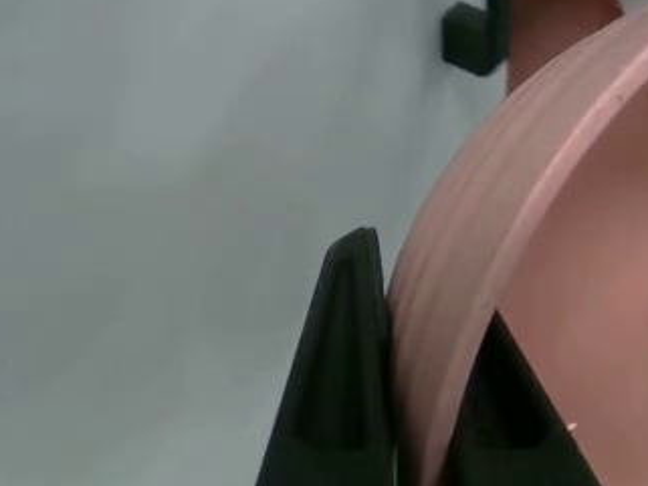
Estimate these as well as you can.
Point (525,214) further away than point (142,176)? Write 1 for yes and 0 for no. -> 0
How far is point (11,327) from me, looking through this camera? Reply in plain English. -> The distance between the camera and point (11,327) comes out to 17.3 centimetres.
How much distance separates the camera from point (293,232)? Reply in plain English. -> The estimated depth of point (293,232) from the camera is 24.2 centimetres.
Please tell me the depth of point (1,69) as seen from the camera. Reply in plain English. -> The distance between the lens and point (1,69) is 14.0 centimetres.
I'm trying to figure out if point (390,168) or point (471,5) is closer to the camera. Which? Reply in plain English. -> Depth-wise, of point (390,168) and point (471,5), the nearer is point (471,5).
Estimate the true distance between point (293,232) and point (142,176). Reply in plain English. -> The distance of point (293,232) from point (142,176) is about 7.4 centimetres.
